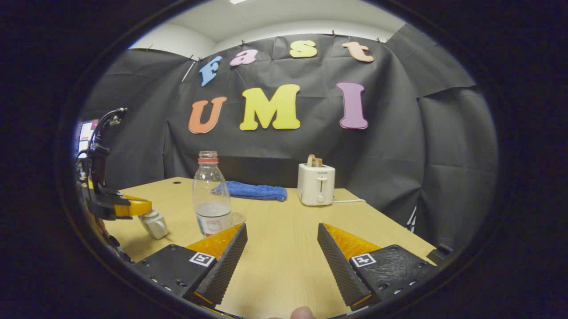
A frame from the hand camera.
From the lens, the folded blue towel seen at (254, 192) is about 61.5 cm away.
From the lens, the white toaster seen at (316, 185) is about 49.6 cm away.
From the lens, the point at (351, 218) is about 38.7 cm away.
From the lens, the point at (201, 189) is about 17.6 cm away.
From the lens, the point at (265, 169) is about 76.4 cm away.
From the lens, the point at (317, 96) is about 68.3 cm away.
